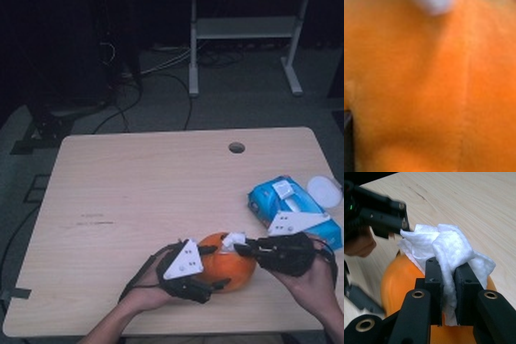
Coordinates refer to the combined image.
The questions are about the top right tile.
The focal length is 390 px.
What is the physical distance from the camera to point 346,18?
0.301ft

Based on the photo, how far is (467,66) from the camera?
78 millimetres

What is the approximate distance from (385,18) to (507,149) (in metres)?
0.039

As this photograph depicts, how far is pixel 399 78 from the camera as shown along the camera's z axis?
0.082 metres

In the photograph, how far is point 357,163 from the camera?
0.281 ft

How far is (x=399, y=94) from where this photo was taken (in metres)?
0.081

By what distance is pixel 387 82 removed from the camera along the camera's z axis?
8.3 centimetres

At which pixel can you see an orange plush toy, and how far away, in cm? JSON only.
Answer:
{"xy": [463, 146], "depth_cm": 7.4}

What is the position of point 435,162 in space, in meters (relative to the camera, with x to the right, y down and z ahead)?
(0.001, 0.015, 0.076)

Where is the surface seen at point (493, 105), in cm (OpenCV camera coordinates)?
(1.3, 0.4, 7.7)

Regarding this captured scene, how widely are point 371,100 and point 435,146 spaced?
18mm

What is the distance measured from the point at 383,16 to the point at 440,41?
0.050ft

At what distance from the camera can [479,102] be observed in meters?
0.076

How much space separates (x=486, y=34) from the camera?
0.082m
